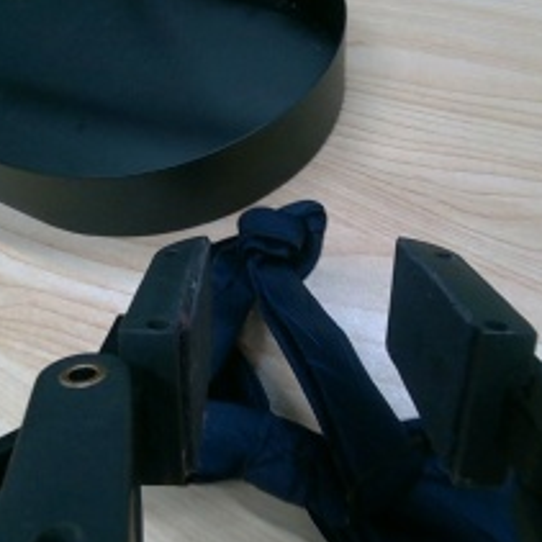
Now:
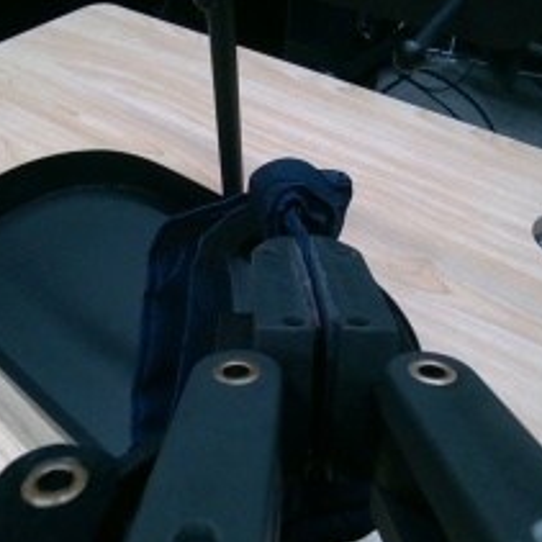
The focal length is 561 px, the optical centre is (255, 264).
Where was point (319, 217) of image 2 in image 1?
moved
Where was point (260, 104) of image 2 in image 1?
out of view
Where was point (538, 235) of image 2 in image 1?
out of view
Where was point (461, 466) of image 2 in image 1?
on the gripper
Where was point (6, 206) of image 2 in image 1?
out of view
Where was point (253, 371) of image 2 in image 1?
on the gripper
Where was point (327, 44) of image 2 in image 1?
out of view
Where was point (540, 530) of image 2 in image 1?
on the gripper
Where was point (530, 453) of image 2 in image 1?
on the gripper
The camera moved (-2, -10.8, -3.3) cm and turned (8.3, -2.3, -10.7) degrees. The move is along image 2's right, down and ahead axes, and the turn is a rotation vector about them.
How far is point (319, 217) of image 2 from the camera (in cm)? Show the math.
In image 1: it moved, so can't triangulate
Depth ≈ 12.8 cm
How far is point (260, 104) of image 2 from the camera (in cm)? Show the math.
In image 1: out of view, so can't triangulate
Depth ≈ 46.8 cm
